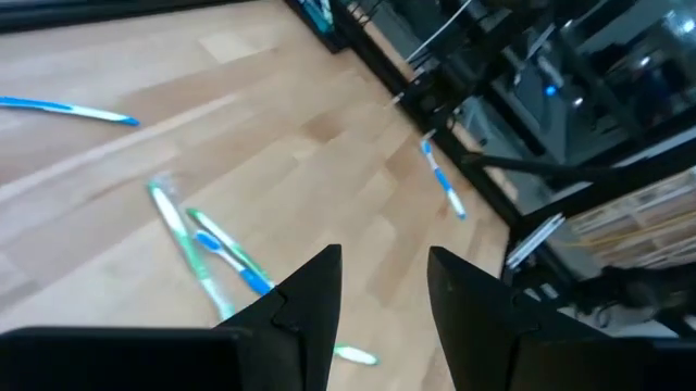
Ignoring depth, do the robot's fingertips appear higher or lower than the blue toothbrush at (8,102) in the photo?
lower
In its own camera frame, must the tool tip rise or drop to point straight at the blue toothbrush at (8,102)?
up
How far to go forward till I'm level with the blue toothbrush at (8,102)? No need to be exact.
24 cm
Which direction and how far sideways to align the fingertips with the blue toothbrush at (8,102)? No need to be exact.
33 cm left
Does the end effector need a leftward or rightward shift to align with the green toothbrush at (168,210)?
left
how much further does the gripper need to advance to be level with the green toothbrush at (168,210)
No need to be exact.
25 cm
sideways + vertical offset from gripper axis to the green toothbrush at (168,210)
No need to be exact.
21 cm left and 8 cm down
